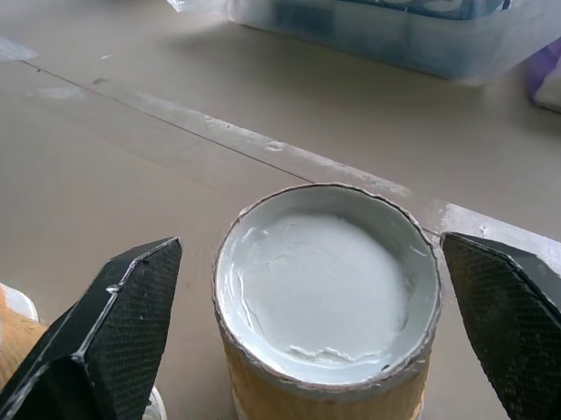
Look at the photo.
Input: farther from camera: pixel 382,406 or pixel 330,220?
Output: pixel 330,220
Input: Is pixel 545,212 farther from the camera than pixel 419,353, or is it the other way around?
Output: pixel 545,212
Input: What's the z-distance of pixel 519,234 from the camera (millimeters)? Number only.
Output: 176
Input: How far off is pixel 394,236 from whoever took this picture (millimeters)? Number only.
Output: 93
Input: Measure pixel 419,353 to pixel 382,406, straight line. Use millimeters. Number only.
Output: 16
Input: Is pixel 391,346 less than 50mm out from the lens?
Output: nope
